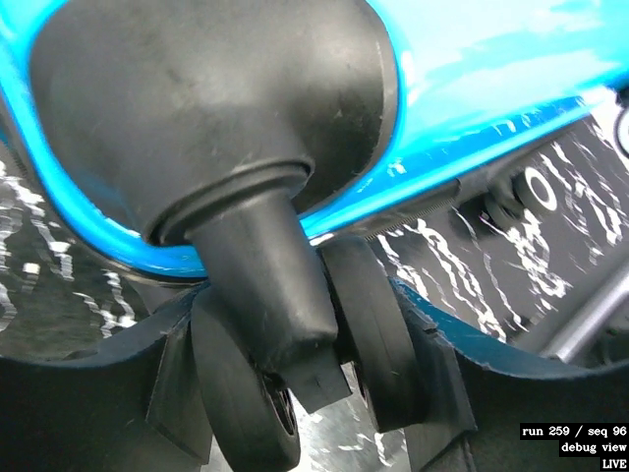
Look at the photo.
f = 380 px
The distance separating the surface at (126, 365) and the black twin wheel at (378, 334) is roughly 2.4 inches.
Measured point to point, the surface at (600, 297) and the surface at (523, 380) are 18.7 inches apart.
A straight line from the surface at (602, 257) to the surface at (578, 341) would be 5.1 inches long.
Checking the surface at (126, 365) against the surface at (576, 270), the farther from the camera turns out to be the surface at (576, 270).
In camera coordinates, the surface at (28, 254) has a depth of 9.9 inches.
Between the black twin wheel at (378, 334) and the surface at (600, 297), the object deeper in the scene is the surface at (600, 297).
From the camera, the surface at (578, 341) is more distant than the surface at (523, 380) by 13.2 inches.
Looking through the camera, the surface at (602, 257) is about 18.6 inches away.
